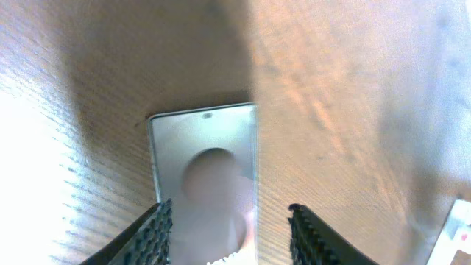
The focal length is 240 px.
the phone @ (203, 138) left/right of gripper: left
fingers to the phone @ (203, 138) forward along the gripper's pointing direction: 7.3 cm
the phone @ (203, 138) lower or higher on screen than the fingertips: higher
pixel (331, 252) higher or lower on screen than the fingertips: lower
